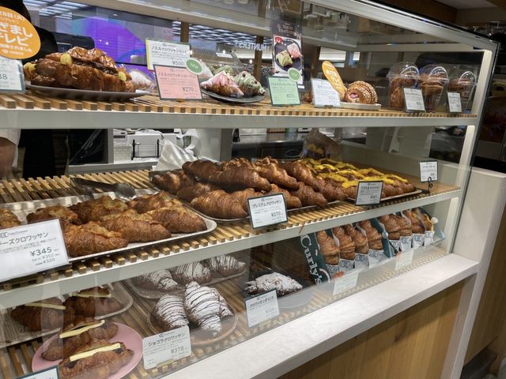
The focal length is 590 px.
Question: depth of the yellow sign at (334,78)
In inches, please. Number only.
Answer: 61.9

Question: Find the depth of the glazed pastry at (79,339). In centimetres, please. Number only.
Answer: 110.7

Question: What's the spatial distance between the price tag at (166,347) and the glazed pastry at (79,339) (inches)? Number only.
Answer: 6.5

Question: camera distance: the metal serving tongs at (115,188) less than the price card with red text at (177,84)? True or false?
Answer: False.

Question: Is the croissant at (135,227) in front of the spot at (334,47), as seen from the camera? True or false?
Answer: True.

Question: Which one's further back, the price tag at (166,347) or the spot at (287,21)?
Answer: spot at (287,21)

